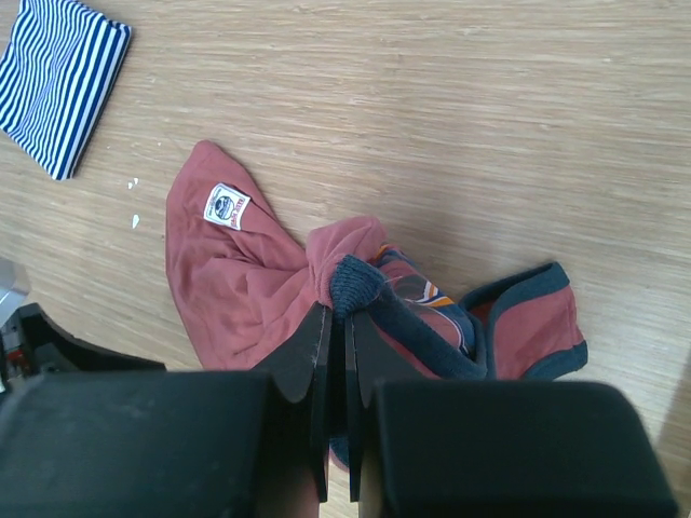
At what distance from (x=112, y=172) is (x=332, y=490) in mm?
415

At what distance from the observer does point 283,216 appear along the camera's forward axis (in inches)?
15.47

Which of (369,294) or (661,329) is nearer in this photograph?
(369,294)

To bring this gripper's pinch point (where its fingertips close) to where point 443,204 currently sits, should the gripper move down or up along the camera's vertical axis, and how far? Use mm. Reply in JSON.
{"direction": "up", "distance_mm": 61}

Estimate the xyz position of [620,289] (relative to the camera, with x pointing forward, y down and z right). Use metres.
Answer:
(0.285, 0.021, 0.186)

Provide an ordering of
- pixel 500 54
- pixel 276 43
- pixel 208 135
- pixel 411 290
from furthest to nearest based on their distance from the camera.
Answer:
pixel 208 135 > pixel 276 43 > pixel 500 54 > pixel 411 290

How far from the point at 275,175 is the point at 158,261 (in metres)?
0.171

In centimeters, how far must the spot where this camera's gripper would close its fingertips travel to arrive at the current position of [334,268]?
2.2

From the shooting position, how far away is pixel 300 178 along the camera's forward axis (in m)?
0.386

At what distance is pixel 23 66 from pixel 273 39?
1.180 feet

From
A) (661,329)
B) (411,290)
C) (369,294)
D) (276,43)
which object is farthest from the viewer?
(276,43)

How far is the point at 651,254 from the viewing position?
0.913 ft

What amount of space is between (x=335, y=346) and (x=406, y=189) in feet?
0.808

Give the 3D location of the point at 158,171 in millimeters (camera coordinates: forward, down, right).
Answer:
(456, -95, -205)

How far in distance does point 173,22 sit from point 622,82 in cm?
42.8

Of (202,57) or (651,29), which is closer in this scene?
(651,29)

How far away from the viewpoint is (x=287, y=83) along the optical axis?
39.1cm

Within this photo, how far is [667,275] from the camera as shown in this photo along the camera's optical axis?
0.275 meters

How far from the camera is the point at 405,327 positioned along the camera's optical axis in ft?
0.473

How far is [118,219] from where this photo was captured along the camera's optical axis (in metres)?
0.481

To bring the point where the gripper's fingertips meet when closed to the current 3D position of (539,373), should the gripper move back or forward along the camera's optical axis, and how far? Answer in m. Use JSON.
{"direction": "forward", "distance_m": 0.132}

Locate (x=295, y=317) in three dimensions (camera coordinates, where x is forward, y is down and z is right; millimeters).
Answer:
(347, 49, -42)

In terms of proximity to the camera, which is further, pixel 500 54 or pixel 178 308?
pixel 178 308

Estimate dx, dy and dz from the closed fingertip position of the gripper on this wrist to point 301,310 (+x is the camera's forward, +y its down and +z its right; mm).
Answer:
(198, 24, -34)

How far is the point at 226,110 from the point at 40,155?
259 millimetres

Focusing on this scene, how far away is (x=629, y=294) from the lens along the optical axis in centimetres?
28.3

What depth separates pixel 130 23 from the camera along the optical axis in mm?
473
